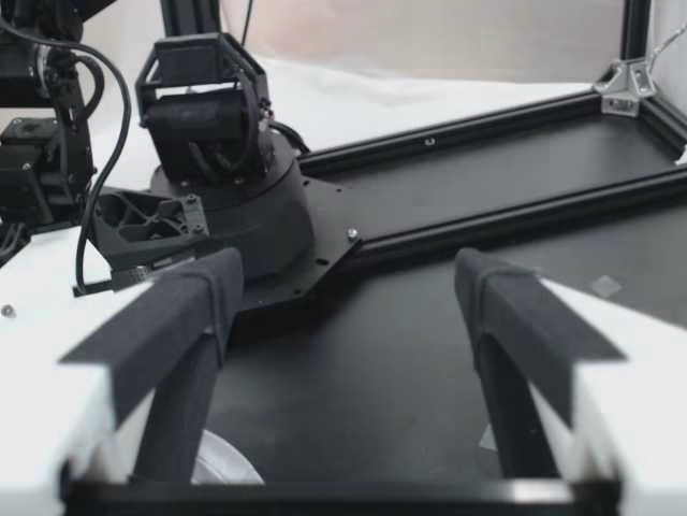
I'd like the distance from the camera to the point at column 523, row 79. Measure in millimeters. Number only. 771
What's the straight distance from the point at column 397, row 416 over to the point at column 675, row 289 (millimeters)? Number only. 230
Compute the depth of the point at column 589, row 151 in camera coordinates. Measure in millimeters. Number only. 660
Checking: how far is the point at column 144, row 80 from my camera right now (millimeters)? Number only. 477
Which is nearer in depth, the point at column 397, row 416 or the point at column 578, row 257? point at column 397, row 416
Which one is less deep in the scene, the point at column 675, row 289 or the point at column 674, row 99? point at column 675, row 289
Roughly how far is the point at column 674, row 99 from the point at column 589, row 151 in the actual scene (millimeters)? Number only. 105
